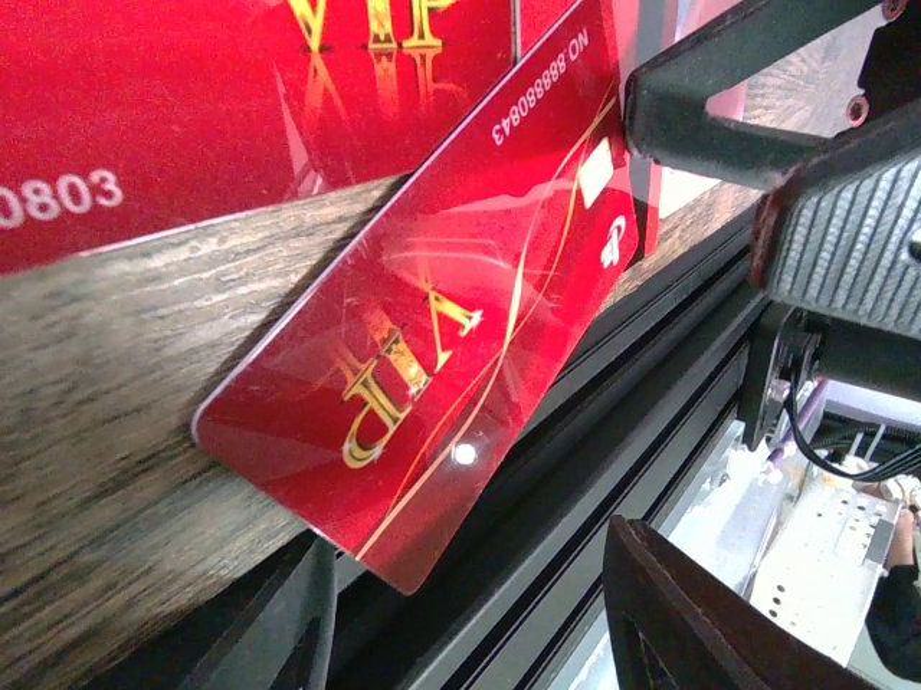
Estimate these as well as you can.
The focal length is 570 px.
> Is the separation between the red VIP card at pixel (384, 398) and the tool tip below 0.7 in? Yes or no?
no
